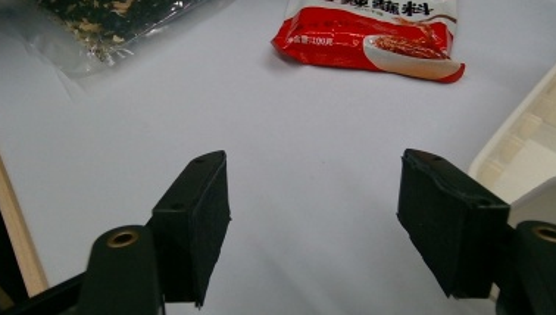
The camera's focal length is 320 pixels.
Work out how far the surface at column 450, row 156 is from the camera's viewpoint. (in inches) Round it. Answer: 8
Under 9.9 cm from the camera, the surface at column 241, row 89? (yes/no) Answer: no
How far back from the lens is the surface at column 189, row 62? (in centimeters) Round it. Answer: 26
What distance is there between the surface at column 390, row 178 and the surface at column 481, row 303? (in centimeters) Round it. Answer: 8
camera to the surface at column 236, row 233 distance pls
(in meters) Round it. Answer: 0.17
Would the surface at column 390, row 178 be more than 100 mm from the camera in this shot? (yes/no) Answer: yes
